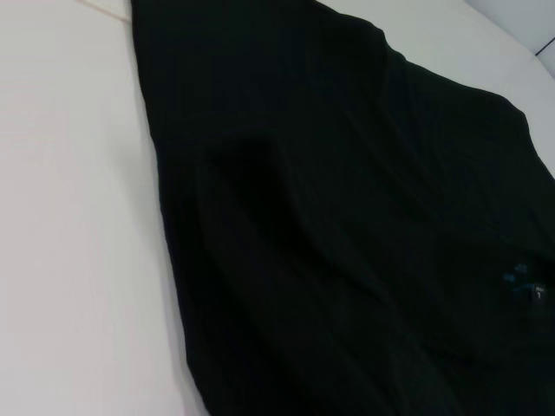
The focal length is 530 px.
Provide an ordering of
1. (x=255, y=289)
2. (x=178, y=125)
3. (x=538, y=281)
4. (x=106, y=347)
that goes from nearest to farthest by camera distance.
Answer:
(x=106, y=347) → (x=255, y=289) → (x=178, y=125) → (x=538, y=281)

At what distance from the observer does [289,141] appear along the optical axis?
0.318 m

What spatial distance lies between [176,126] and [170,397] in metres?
0.138

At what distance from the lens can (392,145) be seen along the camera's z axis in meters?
0.400

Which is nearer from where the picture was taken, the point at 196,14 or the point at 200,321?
the point at 200,321

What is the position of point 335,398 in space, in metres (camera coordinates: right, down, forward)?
(0.025, 0.073, 0.206)

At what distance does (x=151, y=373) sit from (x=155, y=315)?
2.3 centimetres

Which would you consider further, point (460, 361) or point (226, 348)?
point (460, 361)

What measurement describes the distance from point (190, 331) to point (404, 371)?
106mm

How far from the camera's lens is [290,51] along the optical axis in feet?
1.297

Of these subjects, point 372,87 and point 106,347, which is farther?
point 372,87

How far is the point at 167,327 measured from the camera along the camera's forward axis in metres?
0.197

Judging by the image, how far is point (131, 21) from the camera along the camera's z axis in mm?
305

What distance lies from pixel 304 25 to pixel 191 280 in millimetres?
289

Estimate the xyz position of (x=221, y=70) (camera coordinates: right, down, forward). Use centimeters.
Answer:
(-3.0, -8.5, 32.2)

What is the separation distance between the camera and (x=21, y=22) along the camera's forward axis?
251 millimetres

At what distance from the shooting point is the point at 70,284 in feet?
0.605

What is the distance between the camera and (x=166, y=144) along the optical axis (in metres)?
0.255

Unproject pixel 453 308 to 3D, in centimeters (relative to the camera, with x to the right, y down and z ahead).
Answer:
(10.7, 5.8, 31.5)

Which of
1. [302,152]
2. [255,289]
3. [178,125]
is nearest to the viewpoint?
[255,289]

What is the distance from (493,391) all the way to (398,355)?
8.2 centimetres

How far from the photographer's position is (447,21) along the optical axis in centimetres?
77.6

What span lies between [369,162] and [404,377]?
165 mm
